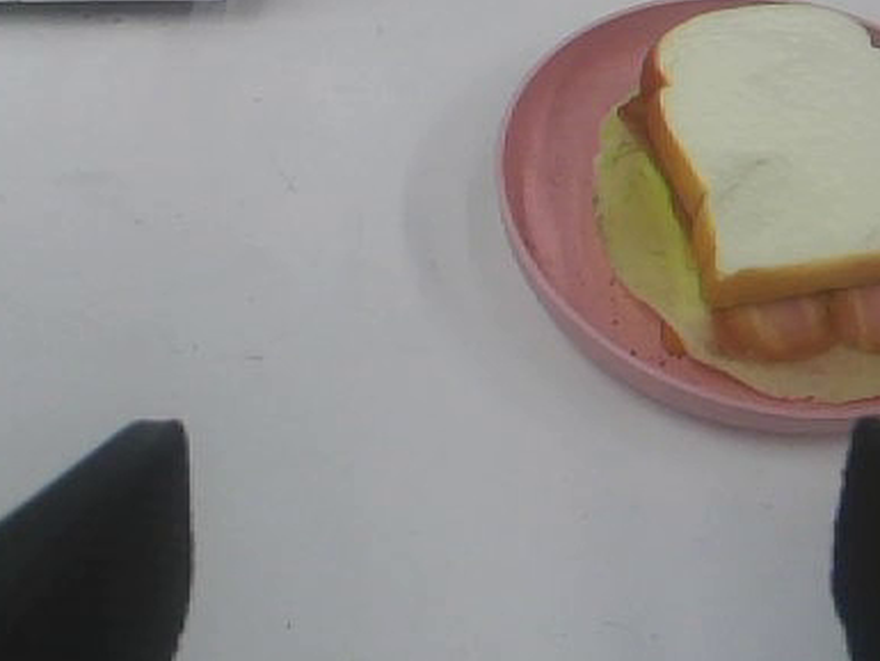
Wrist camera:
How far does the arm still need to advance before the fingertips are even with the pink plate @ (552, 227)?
302 millimeters
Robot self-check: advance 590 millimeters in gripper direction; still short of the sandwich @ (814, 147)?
no
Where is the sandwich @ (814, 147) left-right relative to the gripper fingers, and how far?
right by 113 millimeters
